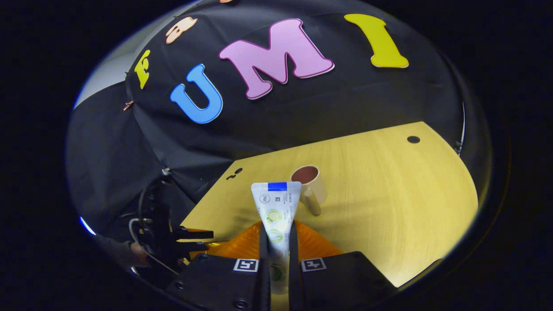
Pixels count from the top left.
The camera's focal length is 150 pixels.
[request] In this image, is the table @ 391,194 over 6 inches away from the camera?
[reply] Yes
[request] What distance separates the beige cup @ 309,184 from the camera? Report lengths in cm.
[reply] 30.8 centimetres
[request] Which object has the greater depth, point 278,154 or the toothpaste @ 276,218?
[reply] Point 278,154
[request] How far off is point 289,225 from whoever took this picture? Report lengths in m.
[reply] 0.110 metres
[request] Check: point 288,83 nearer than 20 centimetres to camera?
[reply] No
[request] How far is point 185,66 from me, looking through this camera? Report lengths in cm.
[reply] 45.6 centimetres
